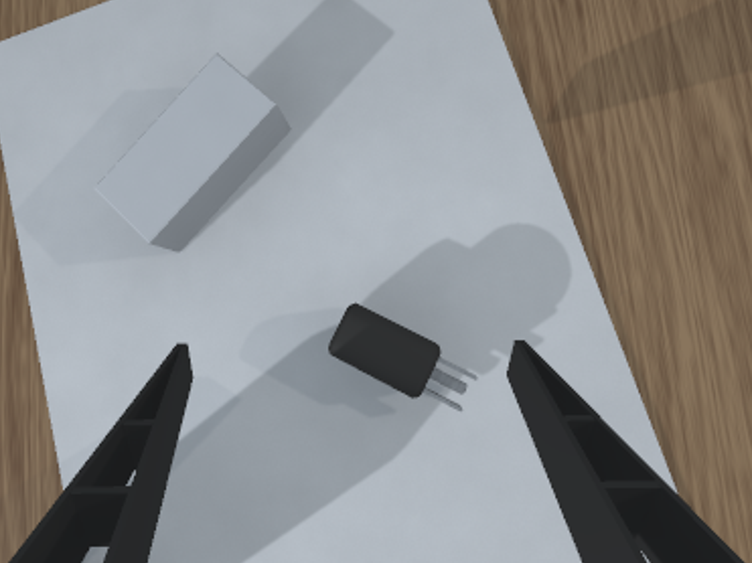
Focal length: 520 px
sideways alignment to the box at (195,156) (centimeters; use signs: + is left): +6
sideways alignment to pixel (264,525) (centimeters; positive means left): +3
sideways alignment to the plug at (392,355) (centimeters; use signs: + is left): -2
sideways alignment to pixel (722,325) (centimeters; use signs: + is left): -15
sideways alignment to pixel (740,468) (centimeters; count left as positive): -15
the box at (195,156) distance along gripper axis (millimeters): 86
